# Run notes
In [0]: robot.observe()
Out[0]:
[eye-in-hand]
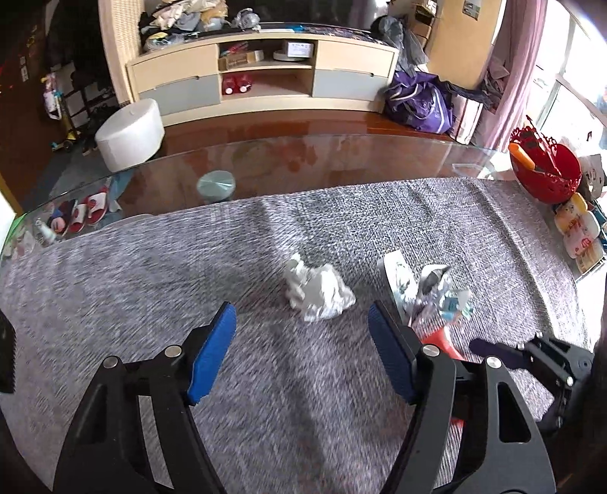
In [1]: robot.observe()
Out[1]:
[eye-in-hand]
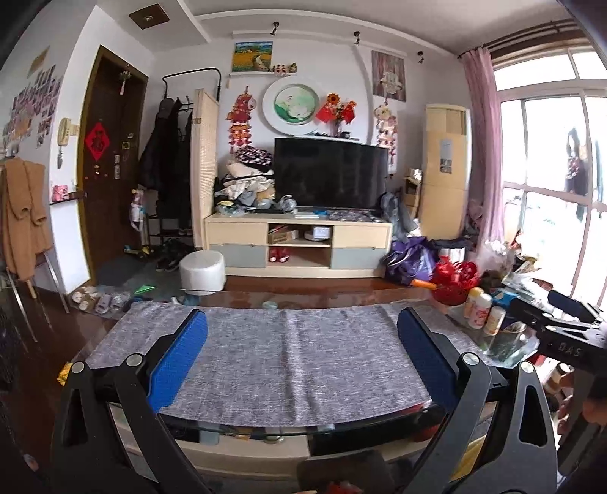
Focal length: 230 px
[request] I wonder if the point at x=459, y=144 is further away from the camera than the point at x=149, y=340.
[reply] yes
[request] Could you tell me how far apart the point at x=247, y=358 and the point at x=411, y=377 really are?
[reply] 368 mm
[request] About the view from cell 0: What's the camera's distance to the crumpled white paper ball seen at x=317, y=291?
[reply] 136 mm
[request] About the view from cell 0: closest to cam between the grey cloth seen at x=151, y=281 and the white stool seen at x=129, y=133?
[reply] the grey cloth
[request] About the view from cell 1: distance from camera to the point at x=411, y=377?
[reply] 413 mm
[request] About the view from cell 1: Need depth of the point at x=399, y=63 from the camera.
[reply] 1873 mm
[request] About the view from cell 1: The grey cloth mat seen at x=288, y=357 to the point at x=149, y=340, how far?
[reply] 363 mm
